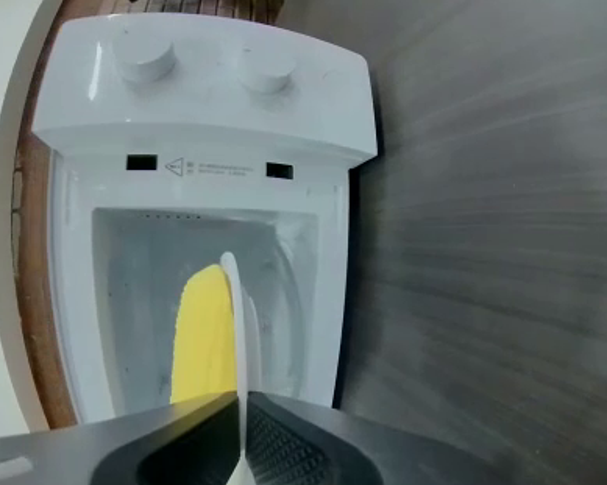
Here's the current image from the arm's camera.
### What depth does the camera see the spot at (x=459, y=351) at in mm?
About 130 mm.

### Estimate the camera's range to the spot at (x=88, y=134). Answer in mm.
About 104 mm.

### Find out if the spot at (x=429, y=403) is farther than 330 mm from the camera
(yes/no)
No.

